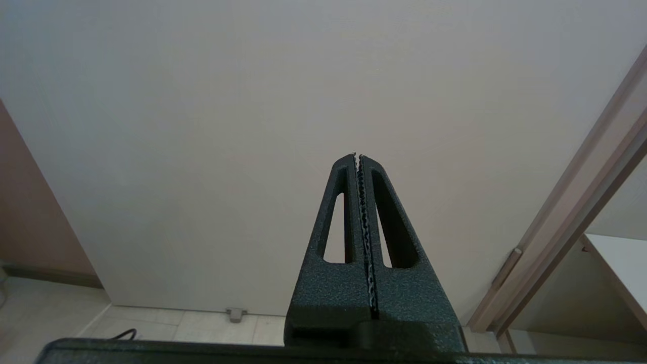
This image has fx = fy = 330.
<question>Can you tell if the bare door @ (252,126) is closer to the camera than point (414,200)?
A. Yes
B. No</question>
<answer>A</answer>
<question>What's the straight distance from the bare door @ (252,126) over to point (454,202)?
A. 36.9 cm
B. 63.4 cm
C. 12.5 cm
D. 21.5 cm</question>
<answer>A</answer>
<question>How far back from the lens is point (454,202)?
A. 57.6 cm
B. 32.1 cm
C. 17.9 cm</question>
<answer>A</answer>
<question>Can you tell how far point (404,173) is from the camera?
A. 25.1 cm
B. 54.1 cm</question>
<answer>B</answer>
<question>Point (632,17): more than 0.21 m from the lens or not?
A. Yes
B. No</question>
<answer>A</answer>
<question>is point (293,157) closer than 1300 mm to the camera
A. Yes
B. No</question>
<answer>A</answer>
